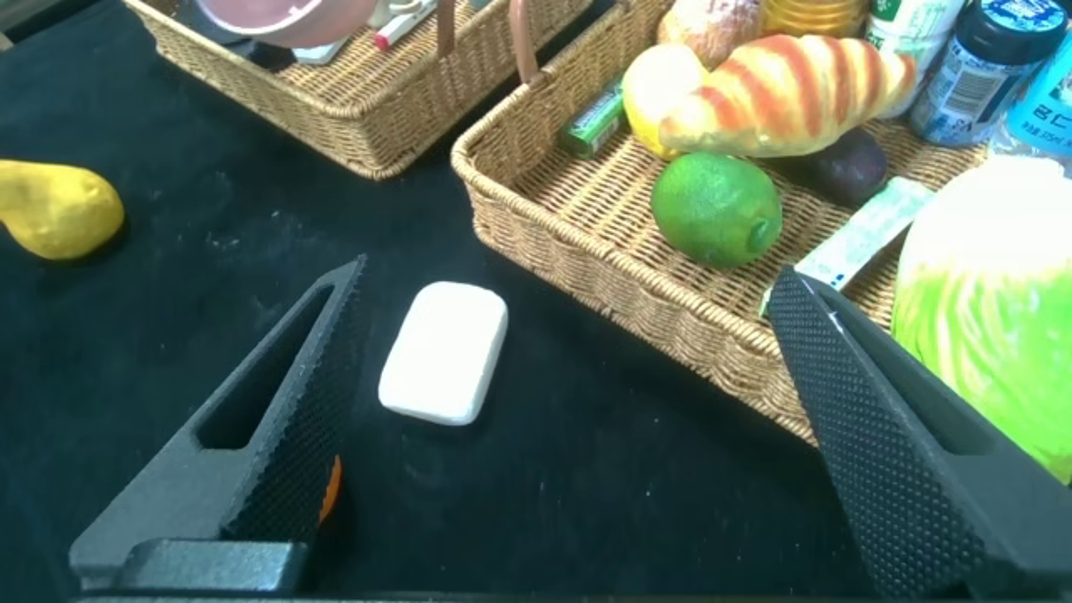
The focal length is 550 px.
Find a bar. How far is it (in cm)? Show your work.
Position in the image: (446, 350)
Endpoints: (422, 419), (467, 284)
Size in pixels = √((467 - 422)² + (419 - 284)²) = 142 px
Actual size ≈ 8.8 cm
Depth = focal length · actual size / size in pixels = 550 · 8.8 / 142 = 34.1 cm
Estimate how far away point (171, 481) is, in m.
0.074
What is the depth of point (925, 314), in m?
0.253
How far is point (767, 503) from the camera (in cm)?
27.7
